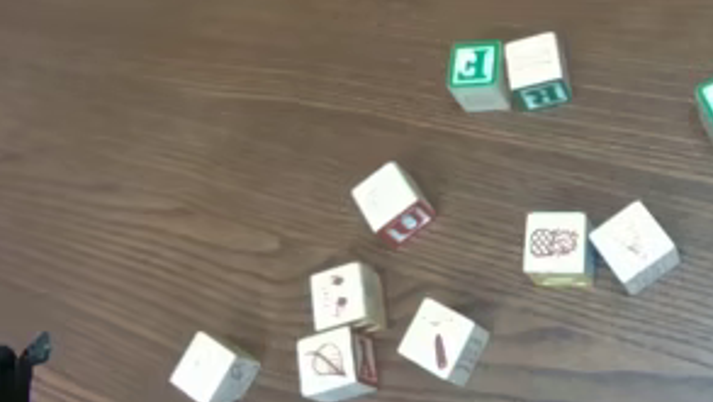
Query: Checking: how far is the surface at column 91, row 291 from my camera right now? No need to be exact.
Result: about 22 in
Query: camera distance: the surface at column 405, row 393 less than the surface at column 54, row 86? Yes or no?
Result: yes
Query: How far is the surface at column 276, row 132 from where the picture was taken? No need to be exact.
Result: about 21 in
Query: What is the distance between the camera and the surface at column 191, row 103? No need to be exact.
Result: about 23 in
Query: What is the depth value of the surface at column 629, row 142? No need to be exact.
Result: about 16 in
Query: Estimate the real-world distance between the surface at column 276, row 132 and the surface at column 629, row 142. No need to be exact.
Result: about 9 in
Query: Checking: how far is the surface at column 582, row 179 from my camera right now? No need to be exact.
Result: about 17 in
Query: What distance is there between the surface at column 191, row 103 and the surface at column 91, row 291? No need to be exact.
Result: about 6 in
